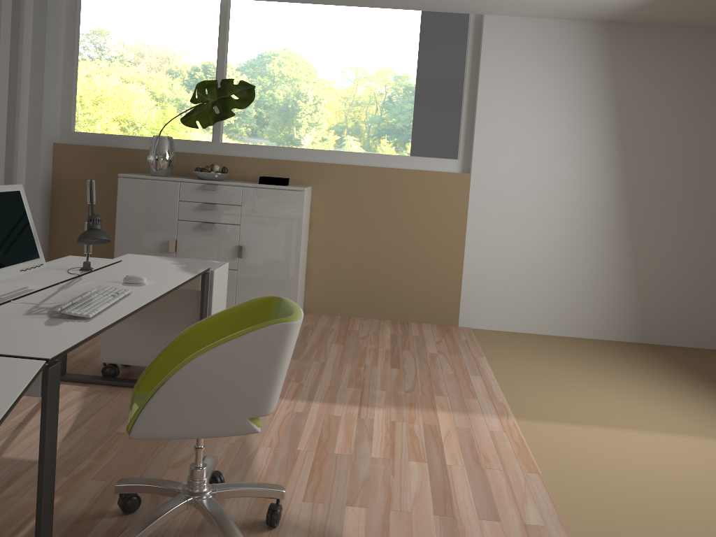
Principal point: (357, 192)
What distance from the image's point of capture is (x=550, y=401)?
3.67 meters

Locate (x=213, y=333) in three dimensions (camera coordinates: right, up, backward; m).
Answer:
(-0.53, -0.52, -2.27)

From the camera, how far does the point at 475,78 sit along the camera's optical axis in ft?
17.1

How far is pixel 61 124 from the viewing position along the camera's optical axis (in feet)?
17.8

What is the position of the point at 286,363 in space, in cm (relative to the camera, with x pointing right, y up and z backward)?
(-24, -57, -205)

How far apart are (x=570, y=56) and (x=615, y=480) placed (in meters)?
3.39

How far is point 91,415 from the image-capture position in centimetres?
302

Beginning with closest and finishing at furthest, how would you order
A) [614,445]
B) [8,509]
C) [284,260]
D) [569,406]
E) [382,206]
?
1. [8,509]
2. [614,445]
3. [569,406]
4. [284,260]
5. [382,206]

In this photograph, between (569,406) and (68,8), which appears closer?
(569,406)

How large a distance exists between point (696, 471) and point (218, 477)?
2.21 meters

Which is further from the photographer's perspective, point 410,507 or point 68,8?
point 68,8

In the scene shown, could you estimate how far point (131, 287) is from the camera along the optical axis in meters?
2.78

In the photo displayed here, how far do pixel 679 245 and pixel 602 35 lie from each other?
1851 millimetres

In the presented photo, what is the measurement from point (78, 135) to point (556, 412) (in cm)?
444

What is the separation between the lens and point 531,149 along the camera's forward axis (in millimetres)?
5129

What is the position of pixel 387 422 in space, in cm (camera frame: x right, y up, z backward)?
(15, -119, -319)

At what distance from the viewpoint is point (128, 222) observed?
4965mm

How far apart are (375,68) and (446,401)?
2.89 m

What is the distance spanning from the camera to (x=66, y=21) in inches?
212

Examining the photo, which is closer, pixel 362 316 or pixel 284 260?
pixel 284 260

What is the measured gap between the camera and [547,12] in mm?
4878

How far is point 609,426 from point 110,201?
4.23 metres

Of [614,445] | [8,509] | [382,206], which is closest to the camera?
[8,509]
